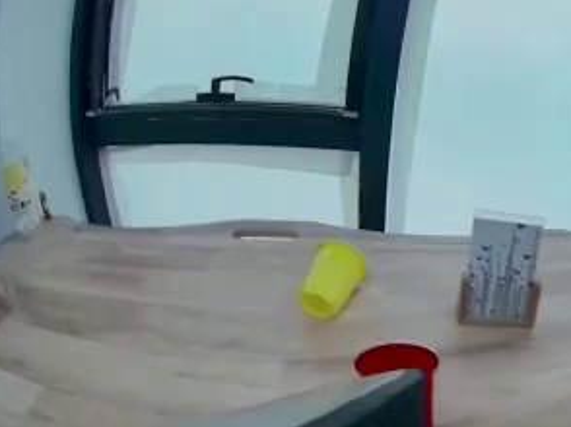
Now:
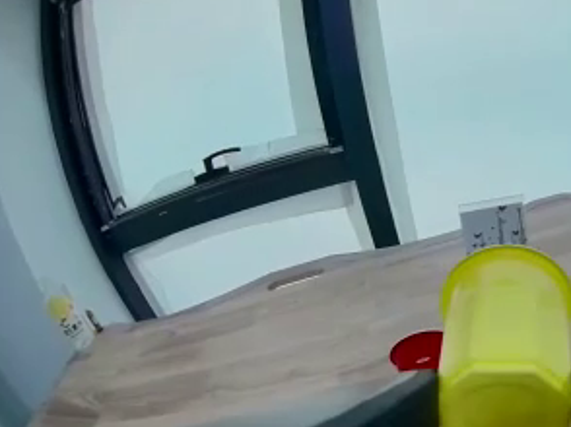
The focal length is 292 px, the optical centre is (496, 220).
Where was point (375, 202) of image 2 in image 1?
[373, 182]
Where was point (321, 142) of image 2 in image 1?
[337, 102]
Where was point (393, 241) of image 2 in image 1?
[378, 227]
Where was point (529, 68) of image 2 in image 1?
[565, 98]
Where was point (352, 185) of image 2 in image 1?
[355, 156]
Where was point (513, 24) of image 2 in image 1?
[563, 51]
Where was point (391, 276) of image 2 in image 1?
[371, 264]
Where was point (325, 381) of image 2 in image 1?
[268, 363]
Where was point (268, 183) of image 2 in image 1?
[270, 127]
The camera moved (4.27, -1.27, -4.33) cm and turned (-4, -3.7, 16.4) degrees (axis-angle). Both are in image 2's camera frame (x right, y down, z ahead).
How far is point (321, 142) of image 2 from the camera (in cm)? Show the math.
In image 1: (337, 102)
Lens distortion: too large to triangulate
Depth by eye: about 74.1 cm
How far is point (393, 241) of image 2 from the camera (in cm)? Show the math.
In image 1: (378, 227)
Lens distortion: small
With the camera's turn undone = (378, 227) rotated by (4, 3.7, -16.4) degrees = (403, 237)
Parallax in x = 403 - 393 = 10 px
Pixels from centre = 403 - 496 = -93 px
Depth = (focal length * move right - pixels from centre * move ahead) / parallax = (292 * 4.27 - (-93) * (-4.33)) / 10 = (1246.84 - 402.69) / 10 = 844.15 / 10 = 84.4 cm
